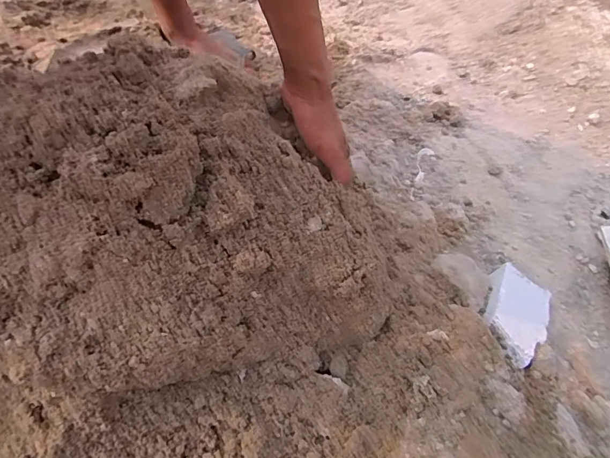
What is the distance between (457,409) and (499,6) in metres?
0.995

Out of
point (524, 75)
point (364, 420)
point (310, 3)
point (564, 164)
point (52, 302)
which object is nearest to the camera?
point (52, 302)

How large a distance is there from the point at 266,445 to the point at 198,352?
0.108 m

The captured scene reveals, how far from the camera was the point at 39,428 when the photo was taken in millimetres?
357

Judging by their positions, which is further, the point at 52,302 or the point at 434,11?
the point at 434,11

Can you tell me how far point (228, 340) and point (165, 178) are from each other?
0.480 feet

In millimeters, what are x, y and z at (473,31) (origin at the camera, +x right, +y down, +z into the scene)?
(398, -468, 1016)

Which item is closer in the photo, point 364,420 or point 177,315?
point 177,315

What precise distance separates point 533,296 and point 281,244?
36.5cm

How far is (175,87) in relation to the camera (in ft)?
1.274

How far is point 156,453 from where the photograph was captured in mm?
384

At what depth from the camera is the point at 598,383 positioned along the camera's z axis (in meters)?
0.506

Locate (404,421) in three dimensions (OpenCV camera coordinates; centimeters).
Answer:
(9.4, 18.2, 40.5)

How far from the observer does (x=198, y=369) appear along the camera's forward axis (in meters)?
0.377

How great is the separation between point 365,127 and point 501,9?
2.069ft

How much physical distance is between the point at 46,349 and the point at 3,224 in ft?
0.329

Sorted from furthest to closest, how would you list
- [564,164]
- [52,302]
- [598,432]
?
[564,164], [598,432], [52,302]

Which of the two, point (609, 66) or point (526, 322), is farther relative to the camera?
point (609, 66)

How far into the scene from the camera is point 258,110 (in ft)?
1.380

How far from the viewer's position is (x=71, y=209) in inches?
13.07

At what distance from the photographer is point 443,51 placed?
0.960 m

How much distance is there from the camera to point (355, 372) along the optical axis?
0.442 metres

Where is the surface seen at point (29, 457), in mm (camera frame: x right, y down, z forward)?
(-239, 198, 373)
